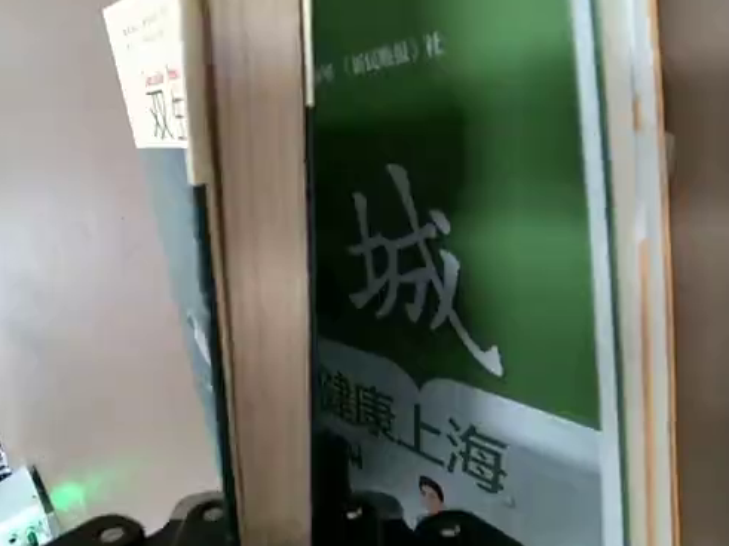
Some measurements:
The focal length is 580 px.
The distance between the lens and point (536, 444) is 13.1 centimeters.
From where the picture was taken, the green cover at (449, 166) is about 12.6 centimeters away.
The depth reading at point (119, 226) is 41.6 centimeters.
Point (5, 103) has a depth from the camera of 58.9 centimeters.
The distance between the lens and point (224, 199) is 7.6 centimeters.
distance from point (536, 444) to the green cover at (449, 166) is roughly 6.4 centimeters
